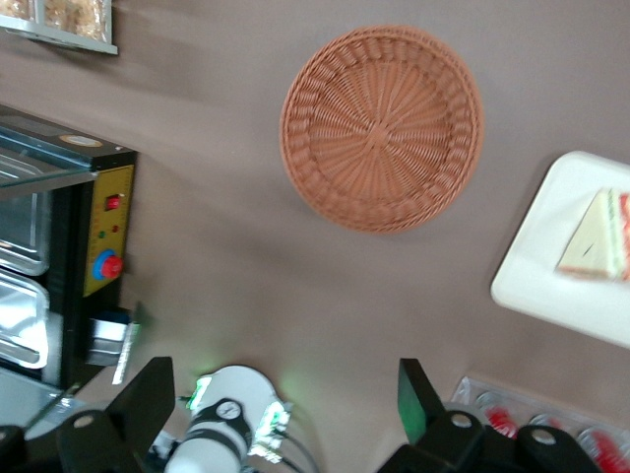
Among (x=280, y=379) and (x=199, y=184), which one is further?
(x=280, y=379)

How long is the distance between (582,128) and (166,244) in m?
0.726

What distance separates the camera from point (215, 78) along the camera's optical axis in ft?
2.053

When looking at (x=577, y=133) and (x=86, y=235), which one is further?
(x=86, y=235)

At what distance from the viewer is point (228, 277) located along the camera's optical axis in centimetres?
73.7

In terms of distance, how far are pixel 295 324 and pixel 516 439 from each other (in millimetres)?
661

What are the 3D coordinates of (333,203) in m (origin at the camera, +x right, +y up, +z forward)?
(0.025, 0.062, 0.622)

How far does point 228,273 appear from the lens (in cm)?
73.4

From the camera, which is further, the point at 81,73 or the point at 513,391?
the point at 513,391

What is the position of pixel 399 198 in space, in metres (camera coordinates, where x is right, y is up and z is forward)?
(0.132, 0.070, 0.619)

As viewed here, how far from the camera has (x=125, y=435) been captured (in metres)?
0.112

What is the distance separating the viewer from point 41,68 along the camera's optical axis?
2.193ft

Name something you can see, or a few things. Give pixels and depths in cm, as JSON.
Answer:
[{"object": "sandwich", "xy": [596, 246], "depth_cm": 55.6}, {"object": "tray", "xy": [551, 286], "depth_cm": 63.8}, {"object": "basket", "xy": [382, 128], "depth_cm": 59.2}]

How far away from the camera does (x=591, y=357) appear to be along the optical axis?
666 millimetres

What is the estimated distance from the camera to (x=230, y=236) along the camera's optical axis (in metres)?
0.710

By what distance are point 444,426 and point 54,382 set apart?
843 mm

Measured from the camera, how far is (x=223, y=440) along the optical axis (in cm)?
62.6

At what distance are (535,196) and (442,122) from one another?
0.628 feet
